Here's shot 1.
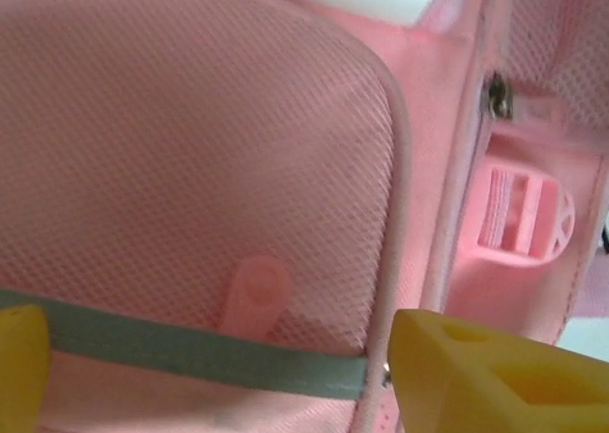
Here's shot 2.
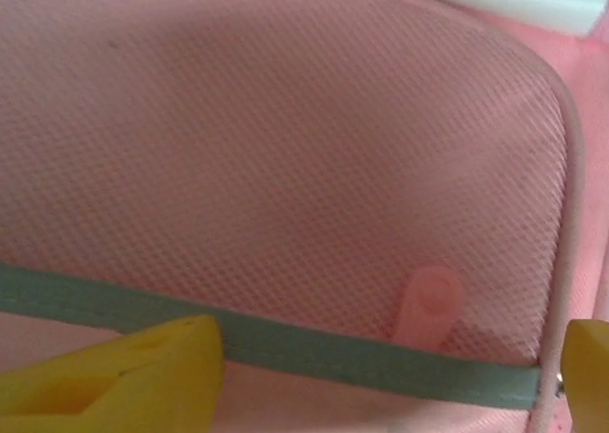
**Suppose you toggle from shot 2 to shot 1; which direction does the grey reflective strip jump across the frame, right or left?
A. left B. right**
A

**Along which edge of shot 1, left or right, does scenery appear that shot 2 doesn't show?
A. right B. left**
A

